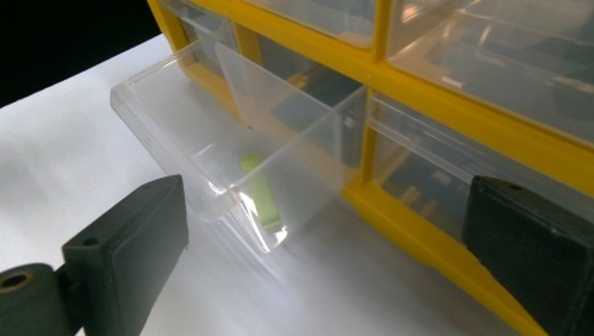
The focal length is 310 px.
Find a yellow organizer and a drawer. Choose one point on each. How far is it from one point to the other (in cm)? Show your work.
Yellow organizer: pixel (397, 46), depth ≈ 12.9 cm
Drawer: pixel (261, 165), depth ≈ 12.9 cm
Gap in the image plane ≈ 7.6 cm
Depth gap = 12.9 − 12.9 = 0.0 cm
Straight-line distance = √(gap in the image plane² + depth gap²) = √(7.6² + 0.0²) = 7.6 cm
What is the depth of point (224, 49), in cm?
20.6
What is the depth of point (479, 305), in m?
0.178
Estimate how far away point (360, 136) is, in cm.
17.9
